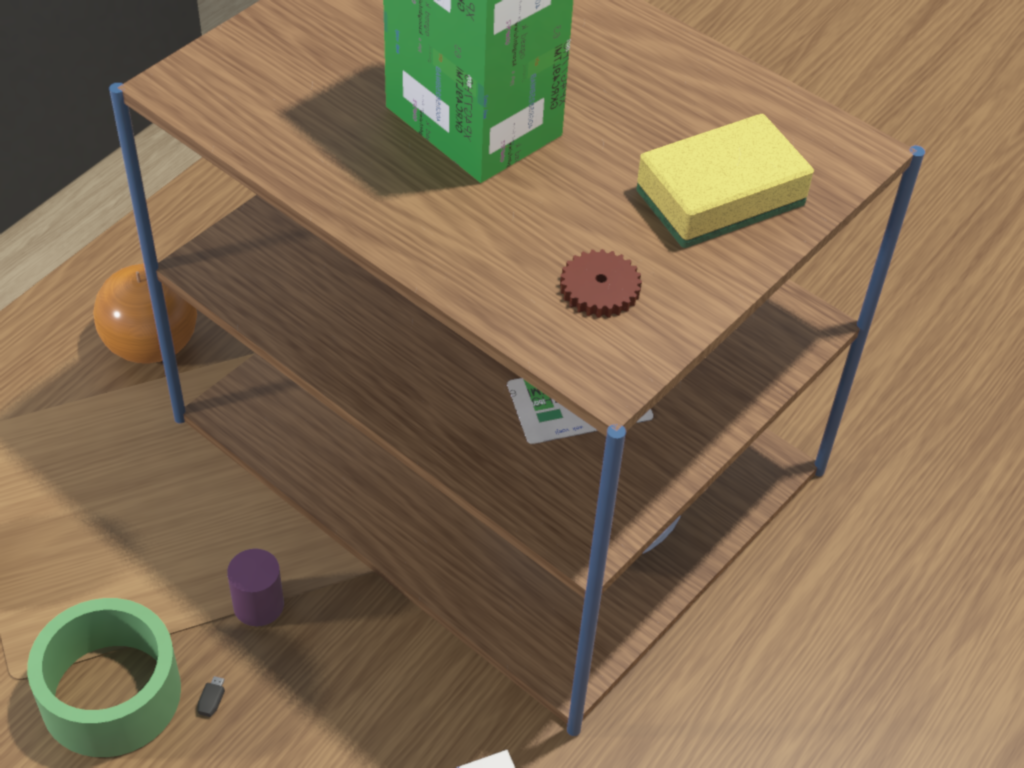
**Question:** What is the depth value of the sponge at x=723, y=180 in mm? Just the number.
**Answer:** 939

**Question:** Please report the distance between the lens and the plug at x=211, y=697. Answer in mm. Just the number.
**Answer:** 1112

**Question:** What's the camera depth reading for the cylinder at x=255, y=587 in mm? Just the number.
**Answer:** 1123

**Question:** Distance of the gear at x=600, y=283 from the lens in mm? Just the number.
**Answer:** 913

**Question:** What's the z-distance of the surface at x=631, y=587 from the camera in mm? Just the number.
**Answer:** 1177

